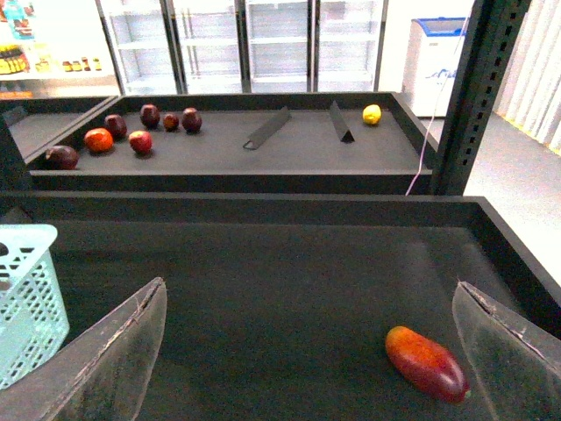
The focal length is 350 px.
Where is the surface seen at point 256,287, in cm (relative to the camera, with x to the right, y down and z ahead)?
(-4.6, 13.7, 65.9)

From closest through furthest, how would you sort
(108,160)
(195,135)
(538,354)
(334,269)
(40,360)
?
(538,354), (40,360), (334,269), (108,160), (195,135)

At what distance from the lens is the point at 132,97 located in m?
1.56

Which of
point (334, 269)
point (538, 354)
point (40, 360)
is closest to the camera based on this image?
point (538, 354)

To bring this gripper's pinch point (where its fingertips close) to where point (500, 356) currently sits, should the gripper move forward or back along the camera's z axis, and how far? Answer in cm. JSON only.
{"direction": "back", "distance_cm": 2.0}

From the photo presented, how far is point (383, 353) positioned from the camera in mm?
529

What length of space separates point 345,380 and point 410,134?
0.95 meters

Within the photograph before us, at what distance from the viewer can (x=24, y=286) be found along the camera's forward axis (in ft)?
1.56

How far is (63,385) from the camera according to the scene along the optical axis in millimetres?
61

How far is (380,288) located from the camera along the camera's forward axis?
65.0cm

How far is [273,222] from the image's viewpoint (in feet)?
2.71

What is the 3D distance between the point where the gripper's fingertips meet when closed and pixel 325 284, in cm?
57.7

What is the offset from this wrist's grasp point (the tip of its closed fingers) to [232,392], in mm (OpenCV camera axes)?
(-76, 228, 389)

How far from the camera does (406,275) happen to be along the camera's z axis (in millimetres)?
676

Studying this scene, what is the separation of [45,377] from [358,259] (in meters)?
0.69

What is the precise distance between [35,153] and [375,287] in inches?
41.47

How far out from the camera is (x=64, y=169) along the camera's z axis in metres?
1.07

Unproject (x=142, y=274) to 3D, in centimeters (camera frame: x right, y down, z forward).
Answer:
(-27.5, 12.0, 69.3)

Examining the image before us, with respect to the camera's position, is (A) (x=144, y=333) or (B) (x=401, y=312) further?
(B) (x=401, y=312)

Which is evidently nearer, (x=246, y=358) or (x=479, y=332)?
(x=479, y=332)

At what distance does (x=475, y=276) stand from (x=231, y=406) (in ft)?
1.66

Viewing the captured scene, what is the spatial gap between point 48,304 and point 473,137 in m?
0.82

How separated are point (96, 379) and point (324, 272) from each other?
63.9cm

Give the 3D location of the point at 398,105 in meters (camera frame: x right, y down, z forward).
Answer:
(0.464, -0.430, 1.371)

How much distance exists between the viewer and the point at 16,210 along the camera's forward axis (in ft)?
2.76

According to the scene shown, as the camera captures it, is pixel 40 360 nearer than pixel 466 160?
Yes

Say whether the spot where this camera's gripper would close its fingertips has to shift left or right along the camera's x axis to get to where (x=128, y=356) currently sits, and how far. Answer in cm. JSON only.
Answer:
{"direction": "left", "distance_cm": 4.2}
